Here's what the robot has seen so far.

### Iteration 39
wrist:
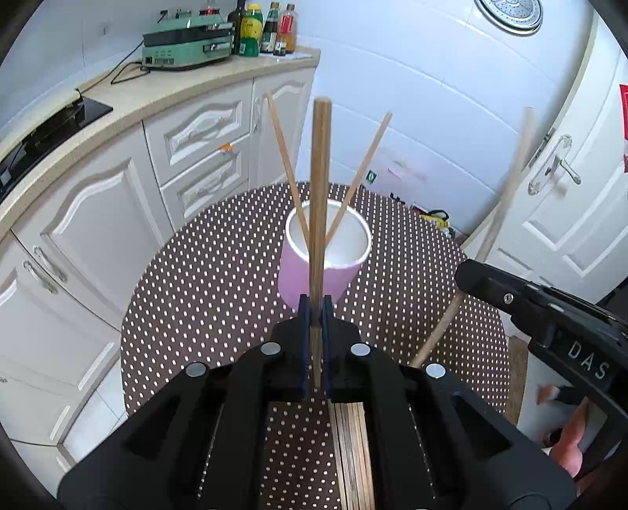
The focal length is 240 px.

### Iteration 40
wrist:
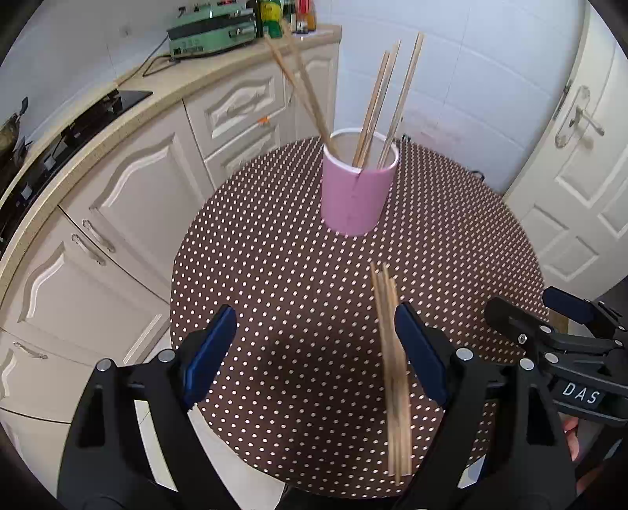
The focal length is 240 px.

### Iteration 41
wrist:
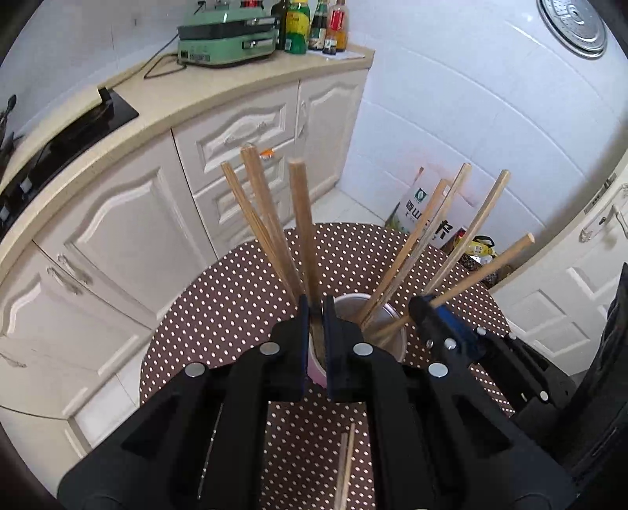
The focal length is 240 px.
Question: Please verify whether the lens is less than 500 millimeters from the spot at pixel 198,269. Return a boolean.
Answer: False

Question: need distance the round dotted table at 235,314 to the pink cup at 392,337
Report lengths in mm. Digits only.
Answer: 184

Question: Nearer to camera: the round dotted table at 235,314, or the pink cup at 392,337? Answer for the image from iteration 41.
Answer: pink cup

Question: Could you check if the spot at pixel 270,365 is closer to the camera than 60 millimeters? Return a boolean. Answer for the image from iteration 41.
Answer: False

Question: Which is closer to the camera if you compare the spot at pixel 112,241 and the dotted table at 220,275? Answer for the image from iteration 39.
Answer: dotted table at 220,275

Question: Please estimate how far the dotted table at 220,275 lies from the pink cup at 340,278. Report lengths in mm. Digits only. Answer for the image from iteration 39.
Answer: 157

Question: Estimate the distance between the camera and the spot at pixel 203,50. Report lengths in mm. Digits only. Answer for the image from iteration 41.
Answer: 466

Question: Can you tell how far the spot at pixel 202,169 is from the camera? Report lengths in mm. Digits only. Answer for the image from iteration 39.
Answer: 685

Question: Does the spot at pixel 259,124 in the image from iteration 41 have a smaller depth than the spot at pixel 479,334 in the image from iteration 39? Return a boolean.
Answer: False

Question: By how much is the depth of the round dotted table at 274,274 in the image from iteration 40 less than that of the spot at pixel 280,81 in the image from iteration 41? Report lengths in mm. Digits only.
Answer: 258

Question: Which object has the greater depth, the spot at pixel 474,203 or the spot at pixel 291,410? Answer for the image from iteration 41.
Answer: spot at pixel 474,203

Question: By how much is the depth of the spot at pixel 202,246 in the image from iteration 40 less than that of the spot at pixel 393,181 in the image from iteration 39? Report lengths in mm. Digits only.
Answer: 612

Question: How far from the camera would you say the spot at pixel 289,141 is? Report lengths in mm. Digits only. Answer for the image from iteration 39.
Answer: 1092

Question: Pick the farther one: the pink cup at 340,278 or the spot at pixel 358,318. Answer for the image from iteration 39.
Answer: spot at pixel 358,318

